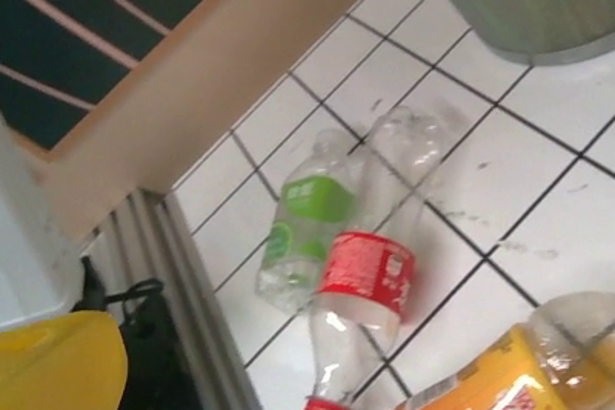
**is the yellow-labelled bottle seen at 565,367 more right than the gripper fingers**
Yes.

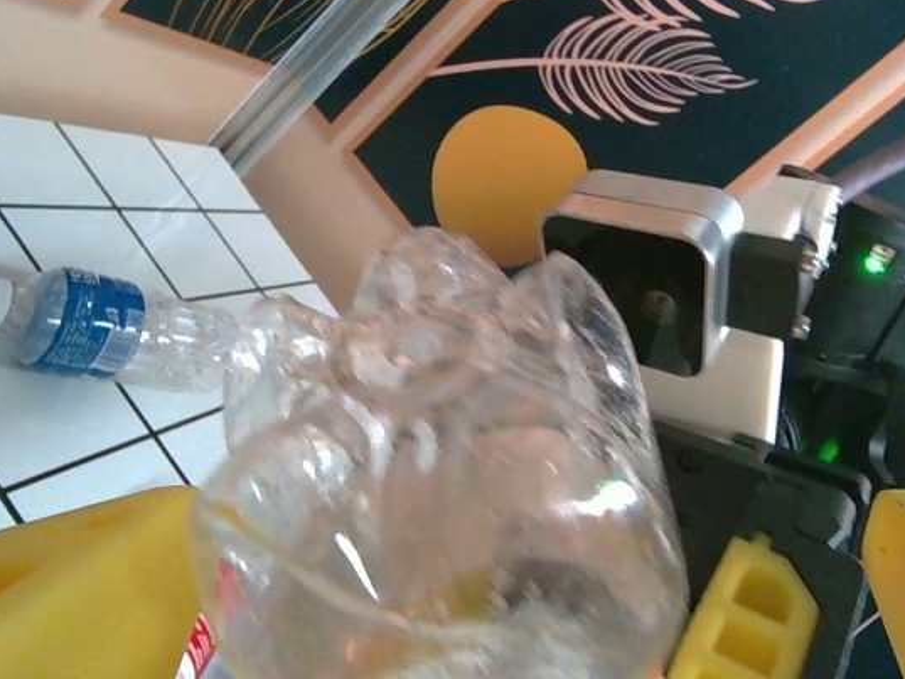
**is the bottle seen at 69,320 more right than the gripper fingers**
No.

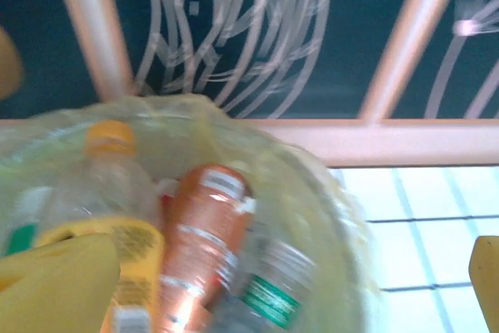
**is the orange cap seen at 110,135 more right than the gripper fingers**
No.

